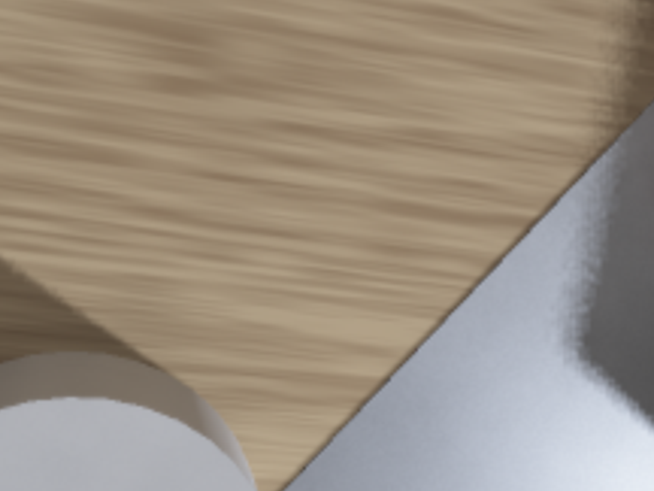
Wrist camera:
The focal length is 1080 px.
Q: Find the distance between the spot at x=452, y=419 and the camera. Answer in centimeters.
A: approximately 19.7cm
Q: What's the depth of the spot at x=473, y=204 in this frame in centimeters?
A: approximately 18.7cm
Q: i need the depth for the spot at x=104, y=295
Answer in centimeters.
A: approximately 17.6cm
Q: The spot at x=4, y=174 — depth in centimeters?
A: approximately 16.7cm
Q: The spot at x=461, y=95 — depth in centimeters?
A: approximately 18.1cm
